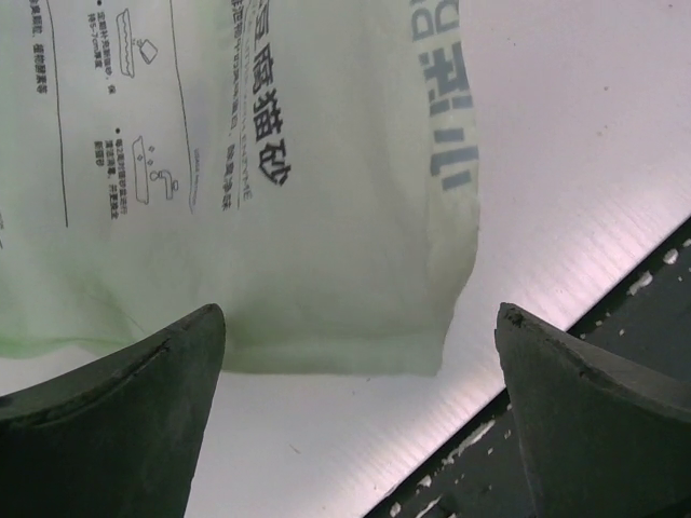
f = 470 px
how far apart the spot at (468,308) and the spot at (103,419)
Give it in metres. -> Straight line: 0.137m.
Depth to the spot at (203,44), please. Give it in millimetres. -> It's about 181mm away.
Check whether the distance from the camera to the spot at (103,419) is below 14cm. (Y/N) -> Y.
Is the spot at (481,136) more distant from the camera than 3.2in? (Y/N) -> Y.
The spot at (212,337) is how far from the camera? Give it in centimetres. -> I'd estimate 13.8cm.
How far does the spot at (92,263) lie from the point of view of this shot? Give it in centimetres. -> It's about 18.4cm away.
